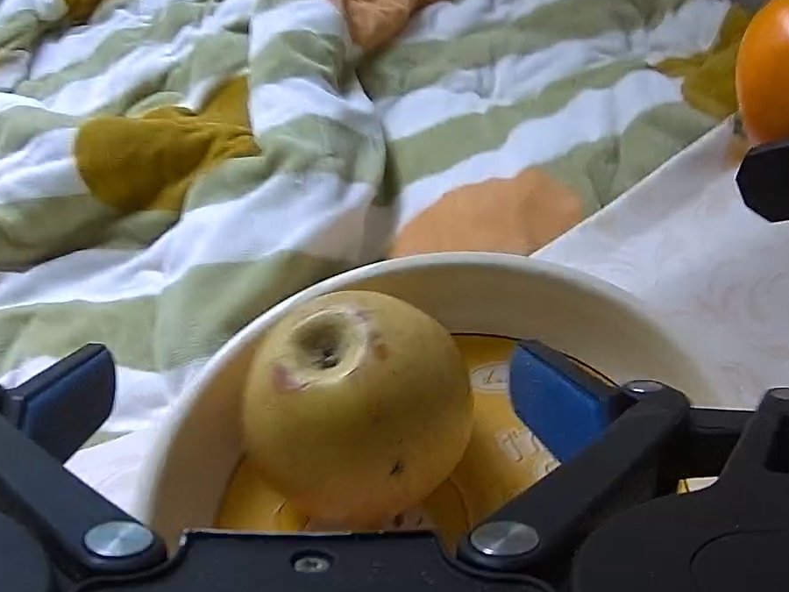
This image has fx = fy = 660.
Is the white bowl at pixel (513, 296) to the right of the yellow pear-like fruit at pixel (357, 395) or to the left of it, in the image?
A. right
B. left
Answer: A. right
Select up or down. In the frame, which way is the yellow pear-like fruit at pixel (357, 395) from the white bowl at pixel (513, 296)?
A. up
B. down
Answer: B. down
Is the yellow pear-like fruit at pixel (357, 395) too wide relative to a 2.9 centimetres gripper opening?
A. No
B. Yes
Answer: B. Yes
